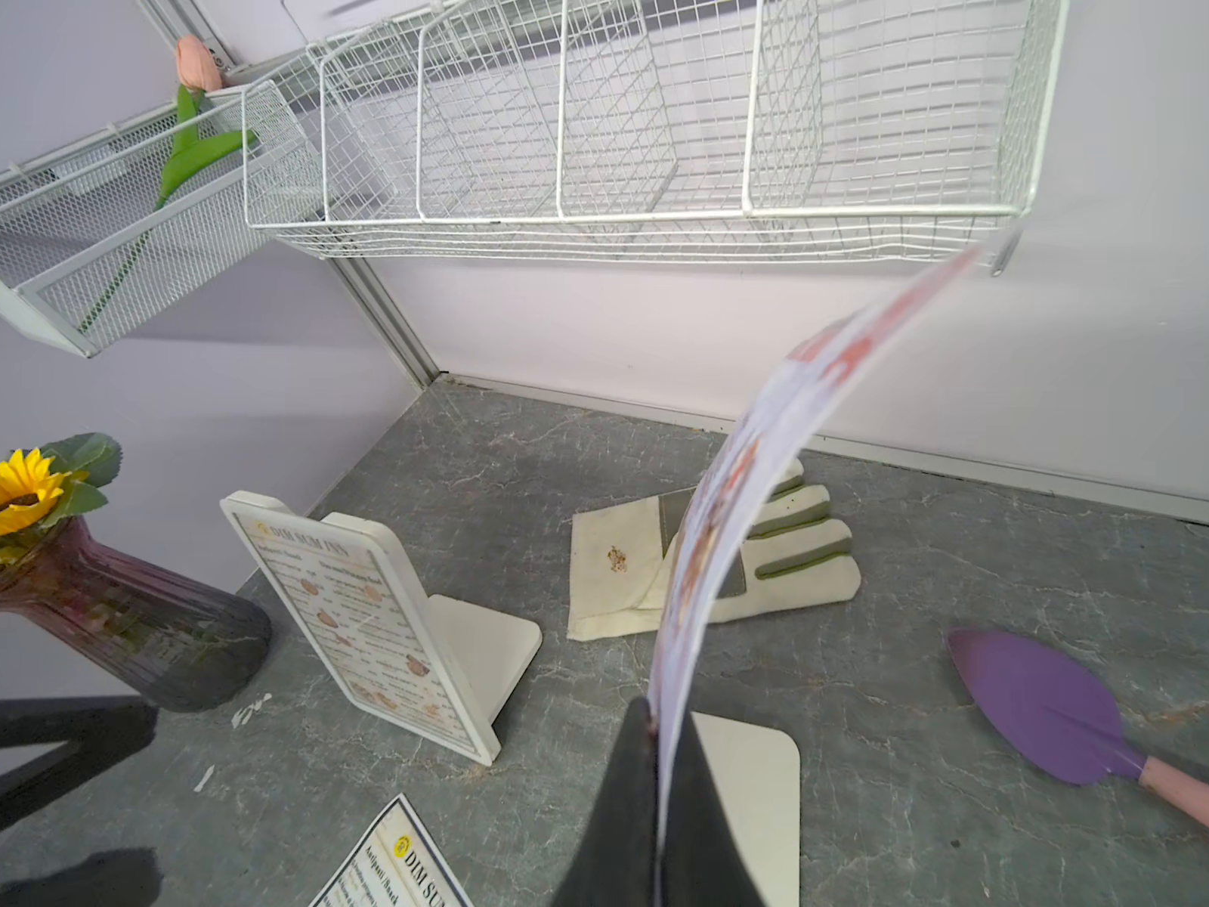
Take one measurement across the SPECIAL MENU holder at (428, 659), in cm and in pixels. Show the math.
Actual size ≈ 23.5 cm
Edge pixels: (234, 526), (504, 703)
Size in the image = √((504 − 234)² + (703 − 526)²) = 323 px
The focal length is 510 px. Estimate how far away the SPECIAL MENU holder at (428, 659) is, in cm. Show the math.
Depth = focal length × actual size / size in the image = 510 × 23.5 / 323 = 37.1 cm
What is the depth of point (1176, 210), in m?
0.292
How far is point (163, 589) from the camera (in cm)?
45.8
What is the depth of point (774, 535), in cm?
45.8
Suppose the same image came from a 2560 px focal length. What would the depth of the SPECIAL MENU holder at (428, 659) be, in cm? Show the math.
Depth = focal length × actual size / size in the image = 2560 × 23.5 / 323 = 186.3 cm
